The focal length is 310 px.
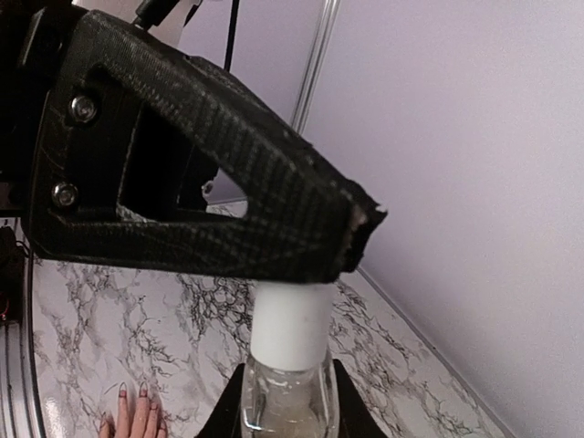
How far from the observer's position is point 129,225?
0.063 meters

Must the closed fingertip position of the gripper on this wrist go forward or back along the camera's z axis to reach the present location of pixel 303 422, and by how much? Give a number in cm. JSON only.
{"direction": "back", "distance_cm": 3.1}

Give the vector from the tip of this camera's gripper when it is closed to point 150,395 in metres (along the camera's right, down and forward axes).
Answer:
(-0.200, 0.216, 0.295)

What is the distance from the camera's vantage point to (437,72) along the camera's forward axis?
1.743 feet

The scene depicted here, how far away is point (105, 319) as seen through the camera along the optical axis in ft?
1.539

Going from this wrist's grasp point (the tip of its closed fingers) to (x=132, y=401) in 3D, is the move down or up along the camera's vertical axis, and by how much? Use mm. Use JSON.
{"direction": "down", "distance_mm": 217}

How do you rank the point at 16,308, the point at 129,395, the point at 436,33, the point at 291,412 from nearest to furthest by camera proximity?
the point at 291,412
the point at 129,395
the point at 16,308
the point at 436,33

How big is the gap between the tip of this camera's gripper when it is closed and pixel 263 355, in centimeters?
4.1

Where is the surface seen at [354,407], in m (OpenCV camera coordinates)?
(0.017, 0.045, 0.063)

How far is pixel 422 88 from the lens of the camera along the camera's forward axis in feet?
1.858

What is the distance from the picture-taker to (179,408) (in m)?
0.386

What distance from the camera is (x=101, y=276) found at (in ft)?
1.773

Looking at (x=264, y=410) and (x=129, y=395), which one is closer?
(x=264, y=410)

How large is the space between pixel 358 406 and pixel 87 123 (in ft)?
0.313

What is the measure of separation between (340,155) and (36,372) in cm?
80.1

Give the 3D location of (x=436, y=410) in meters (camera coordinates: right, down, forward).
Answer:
(0.284, 0.360, 0.460)

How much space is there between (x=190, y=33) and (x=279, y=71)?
0.885 feet

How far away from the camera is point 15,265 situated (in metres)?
0.458

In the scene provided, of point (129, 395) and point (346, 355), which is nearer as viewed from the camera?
point (129, 395)

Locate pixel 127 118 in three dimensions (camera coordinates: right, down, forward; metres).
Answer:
(-0.040, -0.025, 0.072)

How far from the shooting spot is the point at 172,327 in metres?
0.500

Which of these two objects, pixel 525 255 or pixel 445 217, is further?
pixel 445 217

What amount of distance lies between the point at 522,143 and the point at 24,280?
0.952 m

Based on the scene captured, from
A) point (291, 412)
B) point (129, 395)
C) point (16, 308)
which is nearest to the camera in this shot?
point (291, 412)

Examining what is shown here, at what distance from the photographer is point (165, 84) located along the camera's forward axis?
5.7cm

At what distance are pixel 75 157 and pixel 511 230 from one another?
601 mm

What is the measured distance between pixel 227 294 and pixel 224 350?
0.127 m
